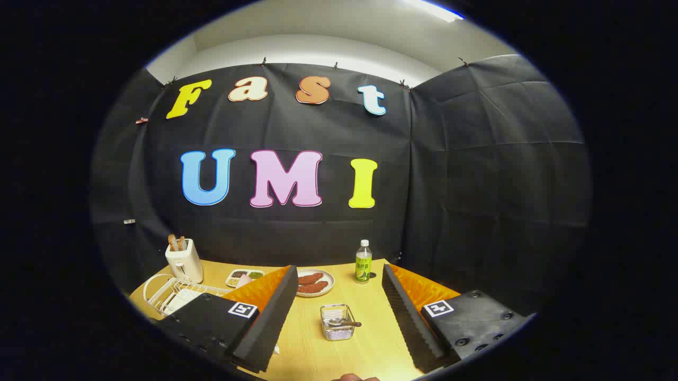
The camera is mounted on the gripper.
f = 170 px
Query: When you look at this picture and think about how far things are from the camera, which would you say is nearer, the basket at column 337, row 321 or pixel column 416, row 214?
(A) the basket at column 337, row 321
(B) pixel column 416, row 214
Result: (A) the basket at column 337, row 321
Query: What is the depth separation between pixel column 394, row 300 and pixel column 393, row 164, the farther of the two?
(A) 87.6 cm
(B) 178.8 cm
Result: (A) 87.6 cm
Query: distance from camera to pixel column 437, row 98?
(A) 39.5 cm
(B) 78.8 cm
(C) 157.2 cm
Result: (B) 78.8 cm
Query: Would pixel column 267, row 224 be more than 200 cm from the camera in this shot?
(A) No
(B) Yes
Result: (A) No
Query: For the log: distance between pixel column 293, row 79 and the basket at column 337, row 321?
(A) 121.7 cm
(B) 81.9 cm
(C) 55.1 cm
Result: (A) 121.7 cm
Query: Please tell me the depth of pixel column 293, row 79 as seen from the camera.
(A) 335.9 cm
(B) 732.0 cm
(C) 70.8 cm
(D) 154.2 cm
Result: (C) 70.8 cm
Query: Find the depth of pixel column 296, row 175.
(A) 77.9 cm
(B) 358.1 cm
(C) 167.0 cm
Result: (A) 77.9 cm
Query: what is distance between pixel column 437, row 98 and pixel column 393, row 164
(A) 59.6 cm
(B) 35.8 cm
(C) 99.4 cm
(D) 21.4 cm
Result: (A) 59.6 cm
